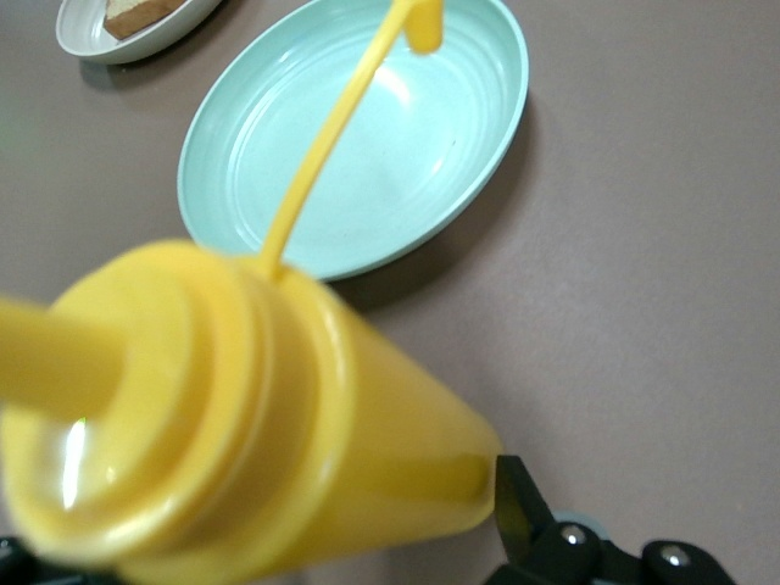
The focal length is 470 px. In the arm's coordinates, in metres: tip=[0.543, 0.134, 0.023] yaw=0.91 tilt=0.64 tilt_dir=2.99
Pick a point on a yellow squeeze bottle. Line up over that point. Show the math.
Yellow squeeze bottle: pixel (212, 427)
Where the gripper would land: (362, 466)
Offset right in the picture ≈ 0.036 m, ignoring height (the point only appears left of the landing spot because of the viewpoint)
Offset up in the picture ≈ -0.007 m, ignoring height (the point only appears above the landing spot because of the viewpoint)
Picture right, in the arm's axes = (cos(yaw), sin(yaw)) = (cos(0.91), sin(0.91)) = (0.614, 0.790)
Picture up, in the arm's axes = (-sin(yaw), cos(yaw)) = (-0.790, 0.614)
Move = offset right × picture right + offset up × picture up = 0.036 × (0.614, 0.790) + (-0.007) × (-0.790, 0.614) = (0.028, 0.024) m
Goal = tip + move = (0.543, 0.134) + (0.028, 0.024) = (0.571, 0.158) m
Distance to move = √(0.028² + 0.024²) = 0.037 m
Lined up to begin with (within 0.02 m)? 0.037 ≥ 0.02, so no
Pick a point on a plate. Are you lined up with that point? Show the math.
Plate: pixel (429, 133)
Where the gripper would land: (362, 466)
Offset right in the picture ≈ 0.027 m
Offset up in the picture ≈ 0.164 m
Picture right, in the arm's axes = (cos(yaw), sin(yaw)) = (cos(0.91), sin(0.91)) = (0.614, 0.790)
Picture up, in the arm's axes = (-sin(yaw), cos(yaw)) = (-0.790, 0.614)
Move = offset right × picture right + offset up × picture up = 0.027 × (0.614, 0.790) + 0.164 × (-0.790, 0.614) = (-0.113, 0.122) m
Goal = tip + move = (0.543, 0.134) + (-0.113, 0.122) = (0.430, 0.256) m
Distance to move = √((-0.113)² + 0.122²) = 0.166 m
Lined up (within 0.02 m)? 0.166 ≥ 0.02, so no
